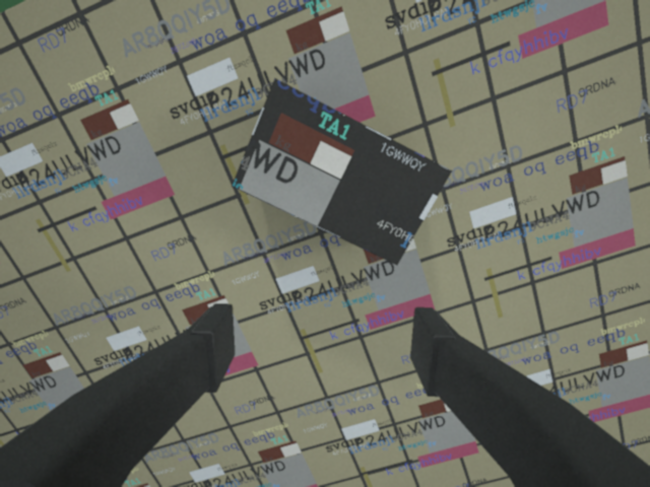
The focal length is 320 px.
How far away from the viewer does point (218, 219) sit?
0.267m

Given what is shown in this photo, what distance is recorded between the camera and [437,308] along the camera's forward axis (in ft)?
0.938

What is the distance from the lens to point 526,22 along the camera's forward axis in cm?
22.6

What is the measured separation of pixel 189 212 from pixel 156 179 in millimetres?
36

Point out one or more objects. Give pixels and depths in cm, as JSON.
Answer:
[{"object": "box", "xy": [338, 174], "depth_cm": 18.8}]

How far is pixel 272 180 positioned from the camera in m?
0.189

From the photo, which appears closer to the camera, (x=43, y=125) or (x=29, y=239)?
(x=43, y=125)

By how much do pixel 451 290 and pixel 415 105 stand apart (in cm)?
15.8

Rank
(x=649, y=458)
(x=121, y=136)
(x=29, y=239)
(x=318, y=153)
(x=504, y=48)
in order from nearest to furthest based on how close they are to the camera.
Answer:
(x=318, y=153) → (x=504, y=48) → (x=121, y=136) → (x=29, y=239) → (x=649, y=458)

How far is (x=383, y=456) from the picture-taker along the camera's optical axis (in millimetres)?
331

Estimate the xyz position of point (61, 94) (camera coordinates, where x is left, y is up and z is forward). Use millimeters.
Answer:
(202, 114, 243)

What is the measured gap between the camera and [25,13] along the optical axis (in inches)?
9.02

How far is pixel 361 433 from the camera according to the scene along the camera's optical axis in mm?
324

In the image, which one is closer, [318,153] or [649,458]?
[318,153]

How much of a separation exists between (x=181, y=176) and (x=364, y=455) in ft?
1.071

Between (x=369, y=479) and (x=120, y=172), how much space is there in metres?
0.386

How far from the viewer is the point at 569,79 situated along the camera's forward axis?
23.5cm

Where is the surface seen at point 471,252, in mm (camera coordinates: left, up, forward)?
(-126, -7, 272)
